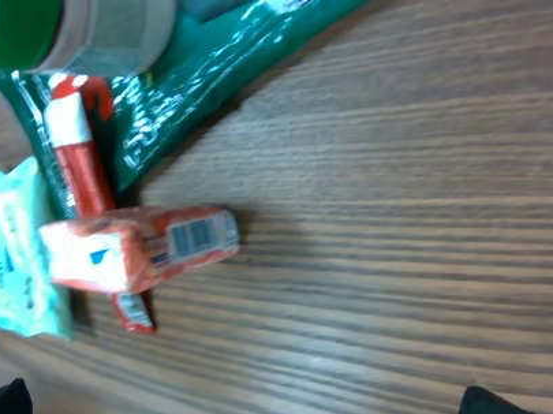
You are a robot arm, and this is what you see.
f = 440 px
[request] Splitting the image with a vertical line between the small red-silver packet at column 119, row 252 and the green pouch, is the small red-silver packet at column 119, row 252 in the left or right part?
[reply] left
[request] If the arm must grab whichever item is horizontally nearer the left edge of the image, which does it take, the green pouch or the small red-silver packet at column 119, row 252?
[reply] the small red-silver packet
[request] Starting from the centre of the picture, which direction leads toward the barcode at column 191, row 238, right or left?
[reply] left
